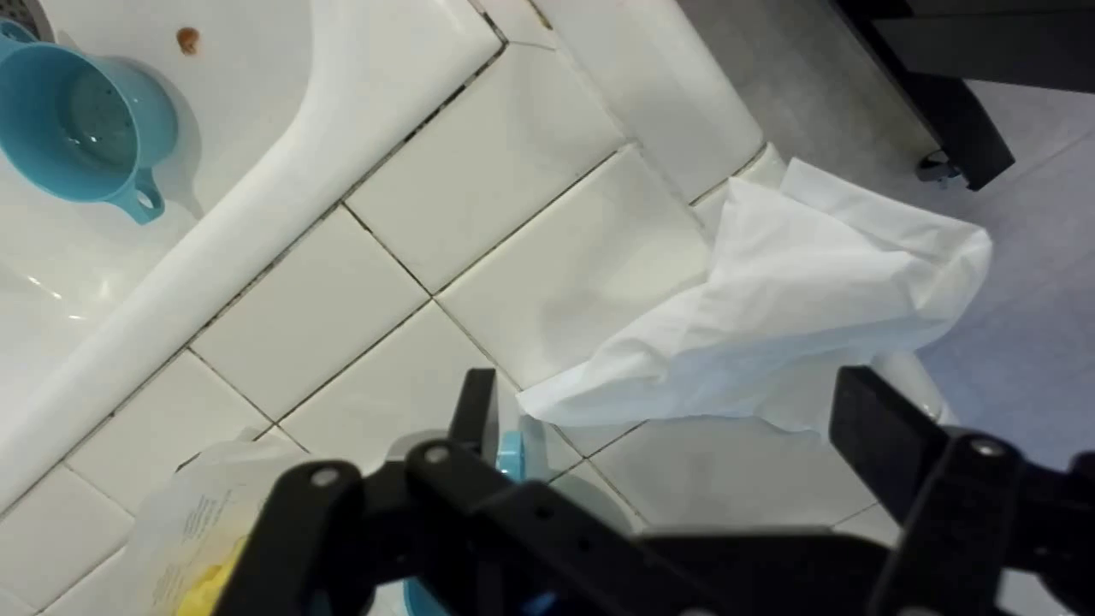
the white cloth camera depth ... 217 mm
